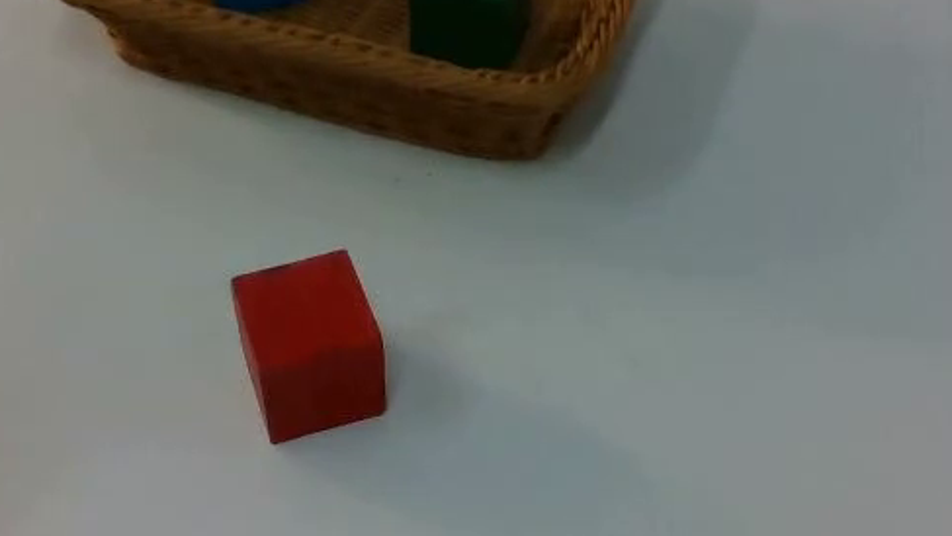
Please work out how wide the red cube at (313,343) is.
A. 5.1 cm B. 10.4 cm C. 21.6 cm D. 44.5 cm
A
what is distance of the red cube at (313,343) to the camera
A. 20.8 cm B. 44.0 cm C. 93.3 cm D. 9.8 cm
B
